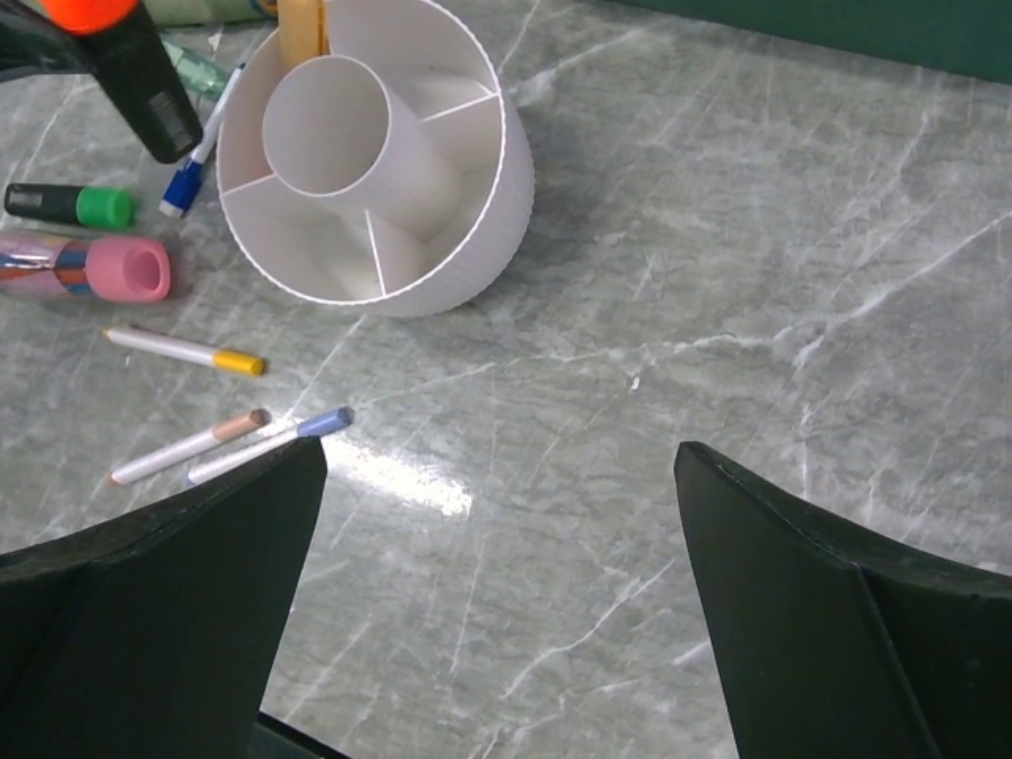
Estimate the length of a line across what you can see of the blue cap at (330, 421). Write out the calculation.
True span: about 3.7 cm
Edge pixels: (297, 433), (352, 414)
Span in pixels = sqrt((352 - 297)^2 + (433 - 414)^2) = 58 px
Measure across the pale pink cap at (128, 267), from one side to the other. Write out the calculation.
True span: about 4.1 cm
Edge pixels: (128, 236), (128, 301)
Span in pixels = 301 - 236 = 65 px
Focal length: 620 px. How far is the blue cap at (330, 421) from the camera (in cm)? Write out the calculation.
Depth = focal length * true span / span in pixels = 620 * 3.7 / 58 = 39.6 cm
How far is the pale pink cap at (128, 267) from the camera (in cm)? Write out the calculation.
Depth = focal length * true span / span in pixels = 620 * 4.1 / 65 = 39.1 cm
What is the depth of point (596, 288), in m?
0.356
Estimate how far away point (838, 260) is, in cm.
32.7
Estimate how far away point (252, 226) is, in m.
0.305
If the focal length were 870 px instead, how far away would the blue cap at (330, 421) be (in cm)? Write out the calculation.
Depth = focal length * true span / span in pixels = 870 * 3.7 / 58 = 55.5 cm
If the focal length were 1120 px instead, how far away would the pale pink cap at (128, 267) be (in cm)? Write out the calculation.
Depth = focal length * true span / span in pixels = 1120 * 4.1 / 65 = 70.6 cm
